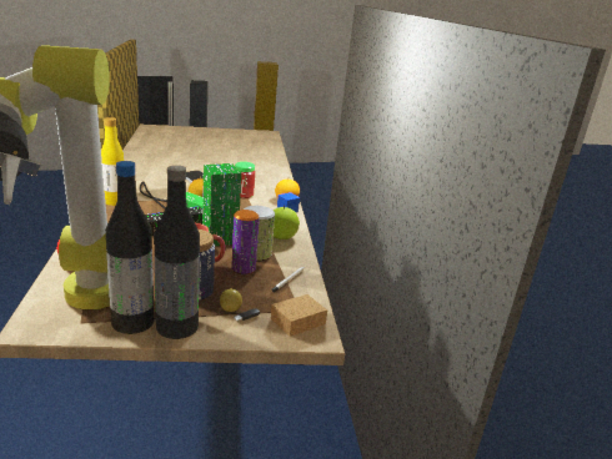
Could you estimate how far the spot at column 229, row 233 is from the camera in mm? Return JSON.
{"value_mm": 1245}
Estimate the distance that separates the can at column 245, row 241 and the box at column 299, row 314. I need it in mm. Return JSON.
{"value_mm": 219}
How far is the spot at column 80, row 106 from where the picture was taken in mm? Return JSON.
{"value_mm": 806}
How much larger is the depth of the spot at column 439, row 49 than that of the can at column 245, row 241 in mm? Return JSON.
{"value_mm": 167}
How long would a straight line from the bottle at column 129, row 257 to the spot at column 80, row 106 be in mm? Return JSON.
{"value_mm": 252}
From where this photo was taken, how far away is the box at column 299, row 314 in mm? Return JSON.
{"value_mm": 966}
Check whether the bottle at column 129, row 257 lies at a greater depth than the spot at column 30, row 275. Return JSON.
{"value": false}
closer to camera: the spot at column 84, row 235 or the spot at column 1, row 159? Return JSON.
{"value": "spot at column 1, row 159"}
